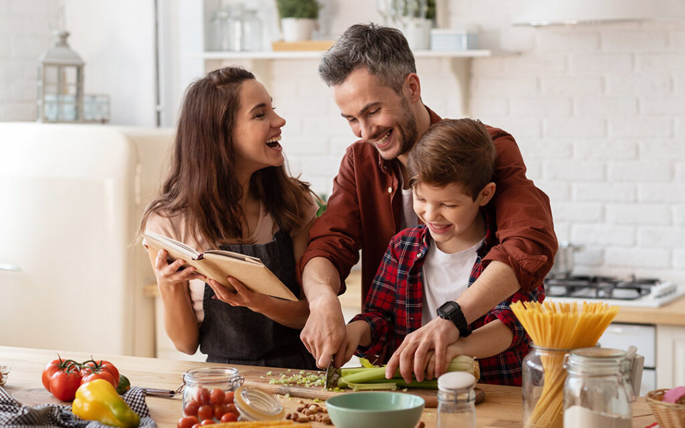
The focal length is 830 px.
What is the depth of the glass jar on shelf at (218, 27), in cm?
403.9
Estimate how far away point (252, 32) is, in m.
4.00
